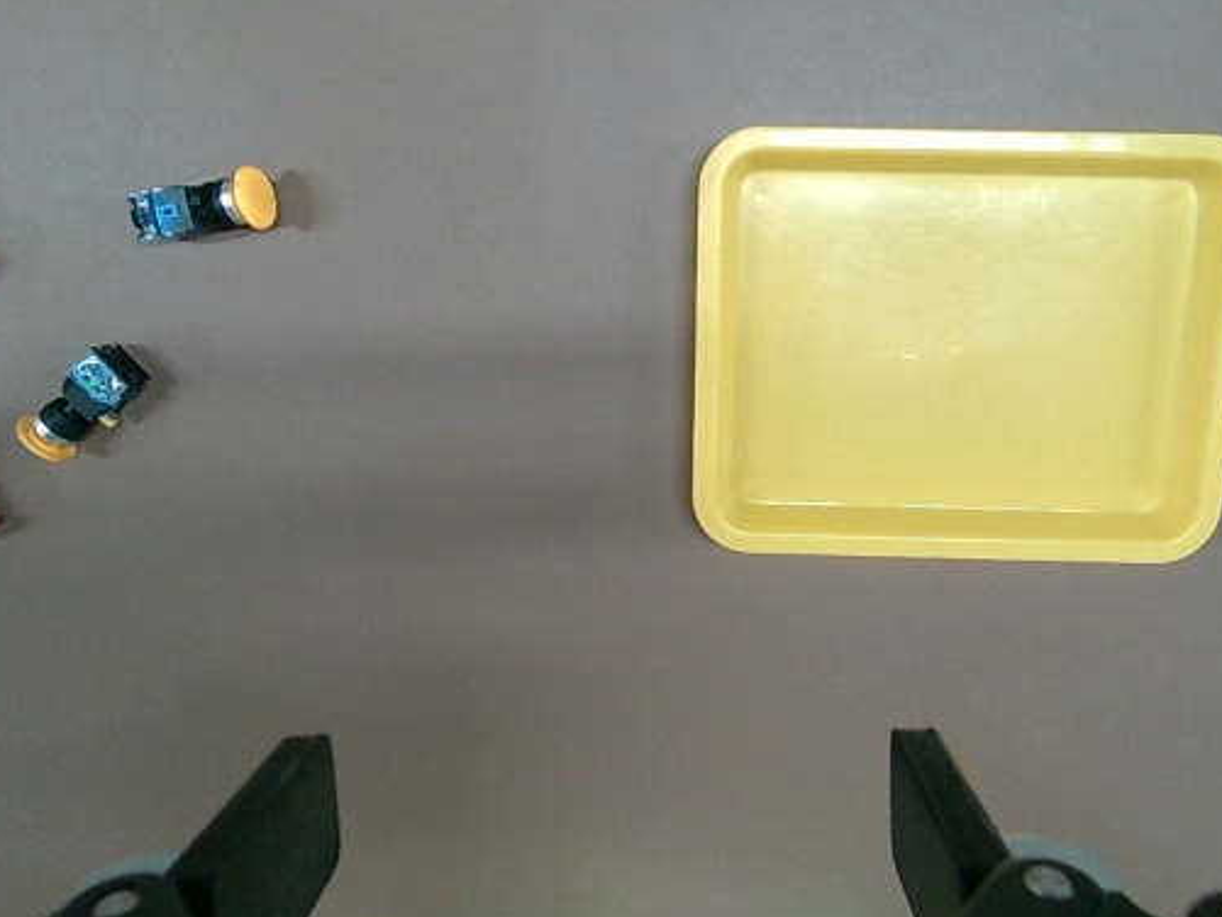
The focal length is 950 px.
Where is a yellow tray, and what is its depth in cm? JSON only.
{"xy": [974, 337], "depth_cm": 60.0}
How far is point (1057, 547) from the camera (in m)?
0.600
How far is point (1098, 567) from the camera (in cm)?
62.7
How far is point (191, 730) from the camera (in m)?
0.680
